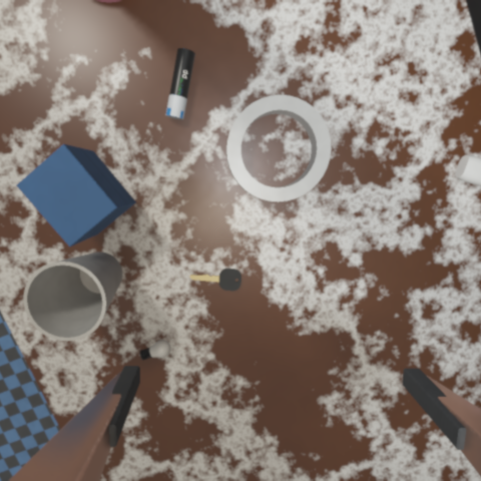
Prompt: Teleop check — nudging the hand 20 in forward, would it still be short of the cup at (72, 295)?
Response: no

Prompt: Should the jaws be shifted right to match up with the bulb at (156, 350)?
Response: no

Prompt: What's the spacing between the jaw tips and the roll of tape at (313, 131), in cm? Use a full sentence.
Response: The Euclidean distance from the gripper fingertips to the roll of tape at (313, 131) is 29.4 cm.

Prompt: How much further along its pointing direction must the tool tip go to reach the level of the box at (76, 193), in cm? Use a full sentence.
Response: Moving straight along its axis, the tool tip reaches the level of the box at (76, 193) after 20.0 cm.

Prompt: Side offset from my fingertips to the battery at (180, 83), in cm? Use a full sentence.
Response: The arm's lateral step to align the jaws with the battery at (180, 83) is 5.8 cm left.

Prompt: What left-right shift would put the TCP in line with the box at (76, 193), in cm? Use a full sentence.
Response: The left/right displacement of the box at (76, 193) relative to the tool tip is 14.4 cm left.

